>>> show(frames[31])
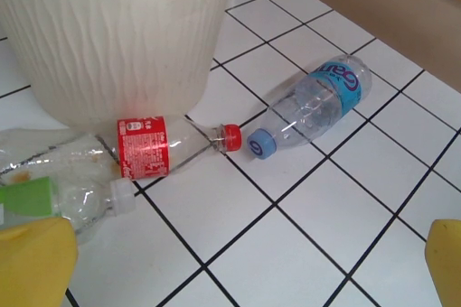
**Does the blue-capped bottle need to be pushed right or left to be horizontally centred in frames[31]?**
left

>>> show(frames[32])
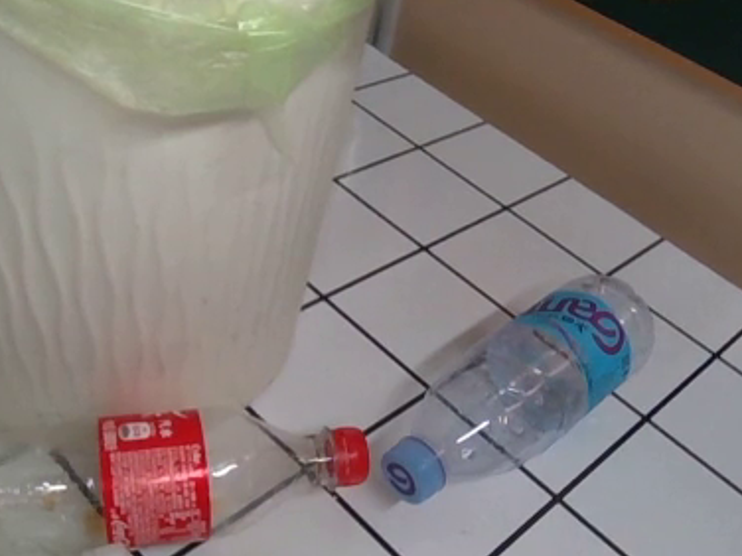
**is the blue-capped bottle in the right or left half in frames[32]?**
right

